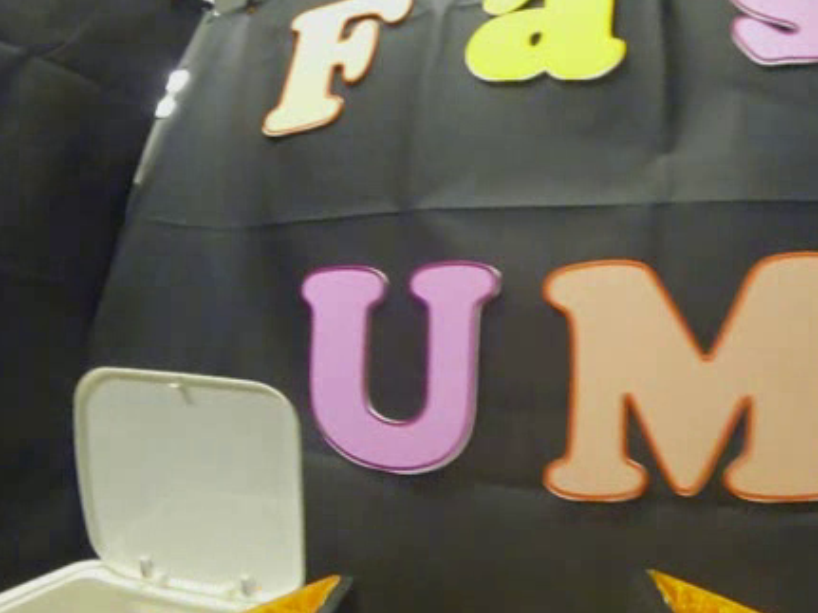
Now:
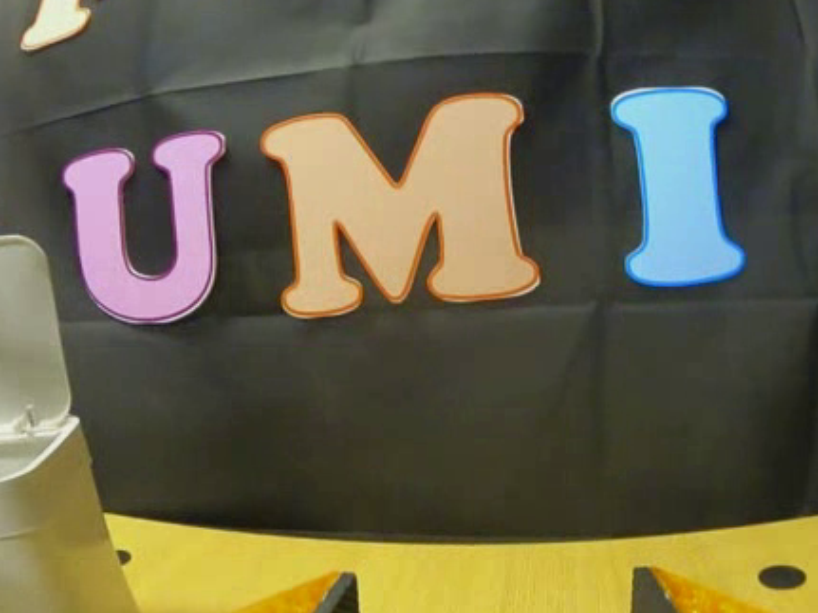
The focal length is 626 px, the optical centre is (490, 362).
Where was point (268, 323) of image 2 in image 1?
[527, 497]
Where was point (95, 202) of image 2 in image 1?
[337, 324]
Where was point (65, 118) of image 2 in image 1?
[310, 221]
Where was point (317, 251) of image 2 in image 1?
[599, 426]
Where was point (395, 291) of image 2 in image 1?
[686, 482]
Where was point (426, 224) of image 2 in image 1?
[735, 408]
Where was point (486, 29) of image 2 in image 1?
[816, 170]
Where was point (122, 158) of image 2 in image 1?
[373, 279]
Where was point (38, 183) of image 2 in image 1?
[273, 291]
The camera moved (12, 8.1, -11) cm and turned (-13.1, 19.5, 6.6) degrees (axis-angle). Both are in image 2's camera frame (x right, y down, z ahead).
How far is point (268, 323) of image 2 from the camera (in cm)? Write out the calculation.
Same point in image 1: (527, 497)
Lens distortion: too large to triangulate
Estimated depth ≈ 78.7 cm
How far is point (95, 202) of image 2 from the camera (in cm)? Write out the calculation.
Same point in image 1: (337, 324)
Lens distortion: too large to triangulate
Estimated depth ≈ 78.3 cm
